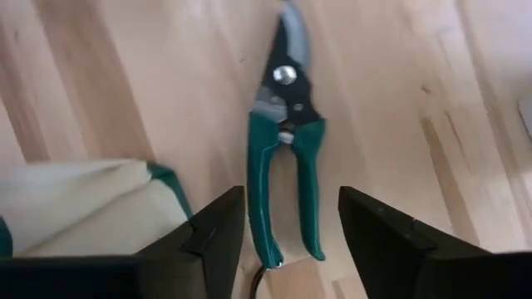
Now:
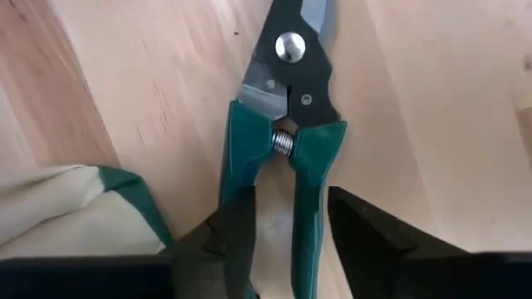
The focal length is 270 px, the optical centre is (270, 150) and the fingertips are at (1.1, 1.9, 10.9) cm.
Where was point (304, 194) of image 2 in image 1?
[303, 170]
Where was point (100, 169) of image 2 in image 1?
[147, 163]
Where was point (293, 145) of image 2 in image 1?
[293, 138]
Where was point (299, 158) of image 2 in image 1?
[297, 145]
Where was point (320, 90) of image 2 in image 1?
[306, 100]
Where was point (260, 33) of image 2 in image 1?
[264, 67]
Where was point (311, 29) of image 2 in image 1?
[297, 63]
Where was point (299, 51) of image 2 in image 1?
[291, 78]
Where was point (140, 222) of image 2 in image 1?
[174, 201]
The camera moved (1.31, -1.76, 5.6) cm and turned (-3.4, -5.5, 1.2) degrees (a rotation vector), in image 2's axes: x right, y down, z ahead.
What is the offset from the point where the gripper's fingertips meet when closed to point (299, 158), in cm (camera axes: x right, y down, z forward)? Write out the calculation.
Match in image 1: (297, 145)
Lens distortion: small
Corrected for the turn = (297, 145) rotated by (3.4, 5.5, -1.2) degrees = (323, 128)
Parallax in y = 128 - 158 = -30 px
Pixels from centre = 128 - 150 = -22 px
Depth = (focal length * move down - pixels from centre * move ahead) / parallax = (270 * (-1.76) - (-22) * 5.6) / (-30) = (-475.2 - (-123.2)) / (-30) = -352 / (-30) = 11.7 cm
Right of the camera = (x - centre x) * depth / focal length = (299 - 270) * 11.7 / 270 = 1.3 cm
Down from the camera = (y - centre y) * depth / focal length = (158 - 150) * 11.7 / 270 = 0.3 cm
From the fingertips = (right, down, depth) - fingertips = (1.3, 0.3, 11.7) - (1.1, 1.9, 10.9) = (0.2, -1.6, 0.8) cm
Between the fingers? maybe
